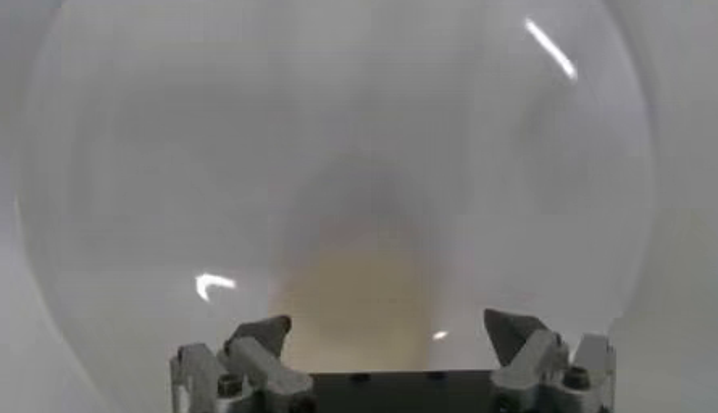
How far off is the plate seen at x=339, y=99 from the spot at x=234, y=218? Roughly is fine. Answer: Estimated: 0.08 m.
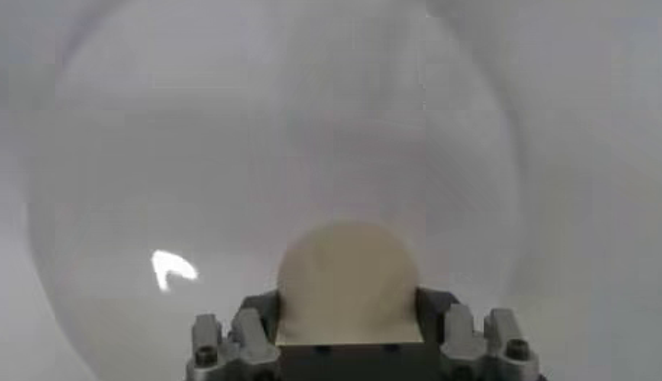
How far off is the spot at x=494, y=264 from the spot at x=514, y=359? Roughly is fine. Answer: Estimated: 0.18 m.
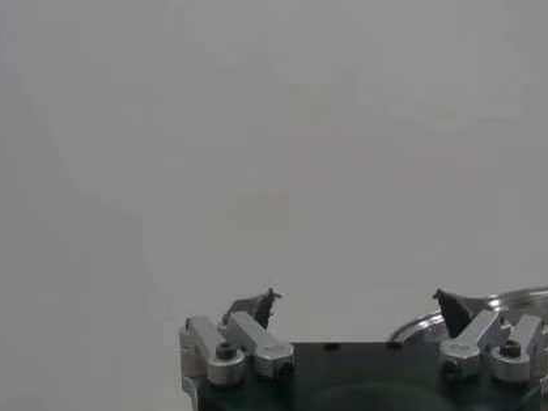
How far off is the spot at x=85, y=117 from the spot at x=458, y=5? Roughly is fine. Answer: Estimated: 0.63 m.
